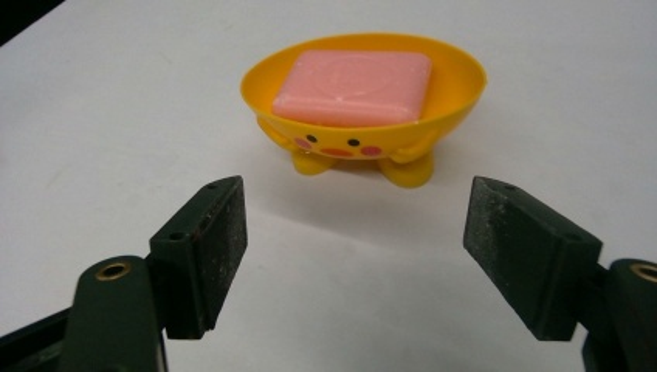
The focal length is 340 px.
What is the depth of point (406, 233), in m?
0.176
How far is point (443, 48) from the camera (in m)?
0.174
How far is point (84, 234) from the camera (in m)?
0.226
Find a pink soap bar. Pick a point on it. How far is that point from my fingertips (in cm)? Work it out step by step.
Where the fingertips would meet: at (354, 205), depth: about 11.2 cm
Pink soap bar: at (349, 89), depth: about 17.2 cm
Forward = object depth - fingertip depth = 17.2 - 11.2 = 6.0 cm
Right of the fingertips: about 0.2 cm
Down from the fingertips: about -5.6 cm
Straight-line distance = sqrt(forward^2 + right^2 + down^2) = sqrt(6.0^2 + 0.2^2 + (-5.6)^2) = 8.2 cm
